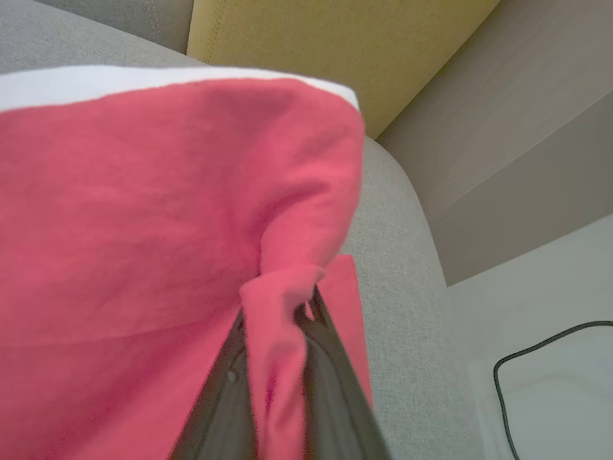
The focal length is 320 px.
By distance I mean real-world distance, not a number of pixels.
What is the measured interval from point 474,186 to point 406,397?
26.0 centimetres

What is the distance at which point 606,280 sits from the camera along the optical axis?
1.493ft

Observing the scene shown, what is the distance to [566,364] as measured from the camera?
46.6 cm

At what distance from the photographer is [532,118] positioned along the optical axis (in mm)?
336

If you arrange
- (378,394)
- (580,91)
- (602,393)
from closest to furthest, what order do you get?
1. (378,394)
2. (580,91)
3. (602,393)

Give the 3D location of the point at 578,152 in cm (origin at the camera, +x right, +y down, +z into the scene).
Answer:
(27.9, -7.9, 34.5)

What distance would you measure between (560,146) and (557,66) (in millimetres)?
75

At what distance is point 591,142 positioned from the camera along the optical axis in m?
0.335

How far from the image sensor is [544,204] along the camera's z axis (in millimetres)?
428

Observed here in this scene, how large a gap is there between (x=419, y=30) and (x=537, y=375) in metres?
0.520

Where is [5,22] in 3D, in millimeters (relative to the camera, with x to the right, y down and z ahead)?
(-225, -157, 218)

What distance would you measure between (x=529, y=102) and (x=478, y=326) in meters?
0.404

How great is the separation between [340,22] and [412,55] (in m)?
0.100

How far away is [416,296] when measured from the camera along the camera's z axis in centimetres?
29.3

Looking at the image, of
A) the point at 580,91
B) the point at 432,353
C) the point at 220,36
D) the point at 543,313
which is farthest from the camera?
the point at 543,313

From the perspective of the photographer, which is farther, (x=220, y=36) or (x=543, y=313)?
(x=543, y=313)

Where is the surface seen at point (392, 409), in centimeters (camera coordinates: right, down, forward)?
(6.0, 12.5, 21.4)

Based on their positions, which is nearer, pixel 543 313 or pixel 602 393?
pixel 602 393

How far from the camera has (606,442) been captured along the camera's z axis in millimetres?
404

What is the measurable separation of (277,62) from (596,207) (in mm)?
462

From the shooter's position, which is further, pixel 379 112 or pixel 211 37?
pixel 379 112

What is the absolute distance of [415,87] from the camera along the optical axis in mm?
443

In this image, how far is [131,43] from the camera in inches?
11.07
